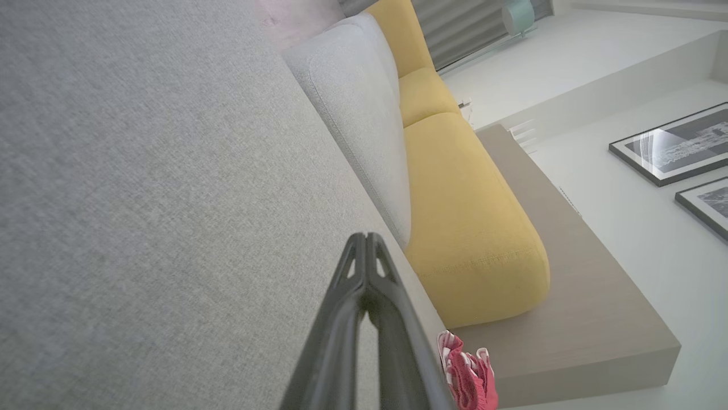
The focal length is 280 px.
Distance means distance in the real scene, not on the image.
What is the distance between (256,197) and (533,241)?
2.478ft

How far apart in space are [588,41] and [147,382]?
3.028 meters

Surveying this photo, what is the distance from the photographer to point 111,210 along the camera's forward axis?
0.120 m

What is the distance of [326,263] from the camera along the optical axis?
0.838 feet

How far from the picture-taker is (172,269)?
5.34 inches

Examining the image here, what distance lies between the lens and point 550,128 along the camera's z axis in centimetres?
181.3

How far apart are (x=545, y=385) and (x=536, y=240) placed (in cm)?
43.3

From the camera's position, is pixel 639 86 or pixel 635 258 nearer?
pixel 635 258

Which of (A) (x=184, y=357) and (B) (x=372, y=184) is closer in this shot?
(A) (x=184, y=357)

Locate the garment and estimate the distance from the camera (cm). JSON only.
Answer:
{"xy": [469, 373], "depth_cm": 42.9}

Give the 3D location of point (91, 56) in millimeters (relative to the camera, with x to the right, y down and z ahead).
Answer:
(-136, -80, 130)

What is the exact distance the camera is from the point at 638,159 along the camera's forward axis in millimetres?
1358

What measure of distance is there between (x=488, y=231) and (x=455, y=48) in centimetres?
328.0

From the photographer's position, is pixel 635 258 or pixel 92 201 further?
pixel 635 258

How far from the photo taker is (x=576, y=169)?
1.555 m

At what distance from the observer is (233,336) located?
15.4 centimetres

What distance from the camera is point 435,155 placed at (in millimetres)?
1210

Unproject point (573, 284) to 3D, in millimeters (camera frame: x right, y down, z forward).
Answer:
(661, 211, 862)
